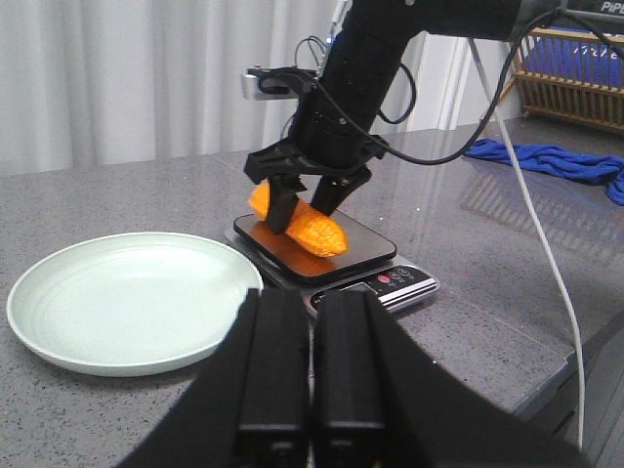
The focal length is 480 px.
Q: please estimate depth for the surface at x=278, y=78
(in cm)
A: 40.2
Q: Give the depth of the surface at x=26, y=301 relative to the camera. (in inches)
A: 15.1
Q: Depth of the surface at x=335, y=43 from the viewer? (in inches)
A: 14.5
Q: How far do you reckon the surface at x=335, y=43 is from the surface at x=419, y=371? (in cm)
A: 33.8
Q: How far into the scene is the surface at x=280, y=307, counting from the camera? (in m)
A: 0.104
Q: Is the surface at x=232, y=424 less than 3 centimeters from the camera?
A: no
